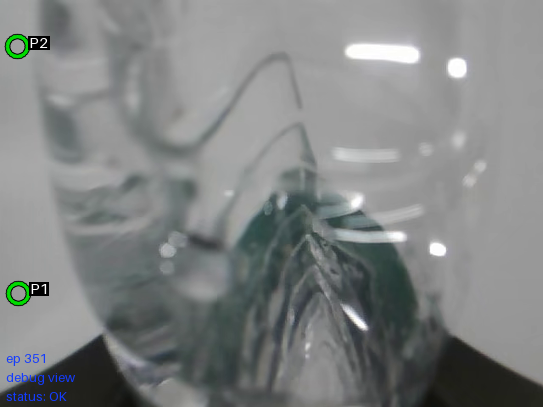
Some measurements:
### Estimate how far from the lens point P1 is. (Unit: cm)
~22.1 cm

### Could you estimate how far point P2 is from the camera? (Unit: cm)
~21.7 cm

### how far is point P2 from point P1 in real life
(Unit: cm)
~12.9 cm

